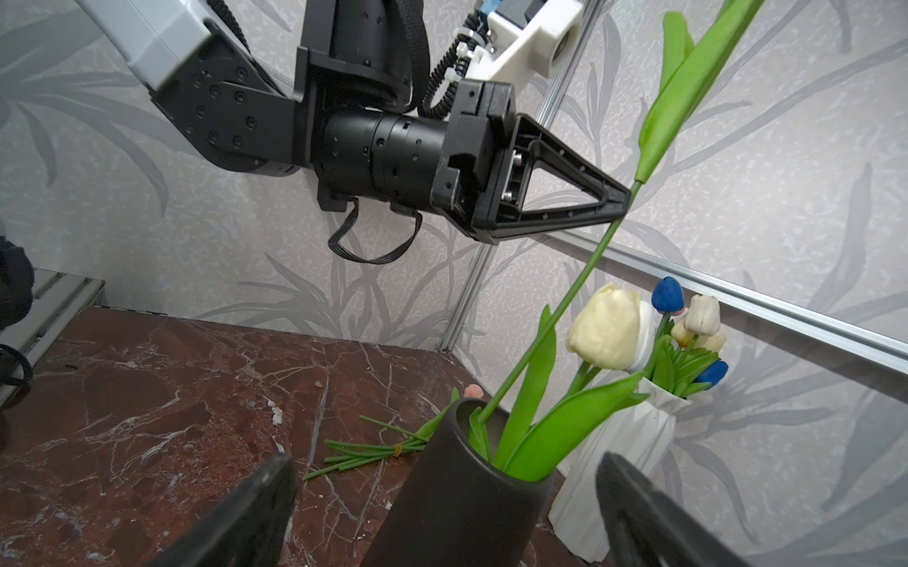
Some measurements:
Q: Knock the white ribbed vase at pixel (635, 433) into the black vase at pixel (461, 518): which way does the black vase at pixel (461, 518) go on camera, left or right?
A: left
Q: In the horizontal range covered by the white ribbed vase at pixel (635, 433) and the black vase at pixel (461, 518), is the white ribbed vase at pixel (635, 433) at the right or left end?
A: right
Q: Reading the image from its top edge downward, does the black vase at pixel (461, 518) come before the tulip at pixel (701, 320)?
A: no
